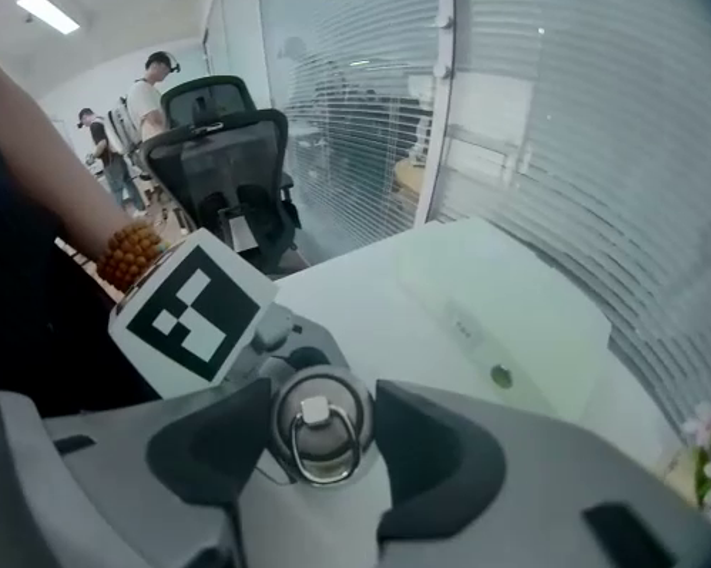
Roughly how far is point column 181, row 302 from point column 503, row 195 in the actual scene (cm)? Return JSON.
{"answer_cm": 50.6}
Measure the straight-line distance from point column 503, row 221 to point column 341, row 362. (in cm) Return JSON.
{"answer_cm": 42.0}
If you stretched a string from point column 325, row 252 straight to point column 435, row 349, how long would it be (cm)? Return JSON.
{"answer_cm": 99.6}
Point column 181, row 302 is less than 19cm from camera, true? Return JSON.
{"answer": true}
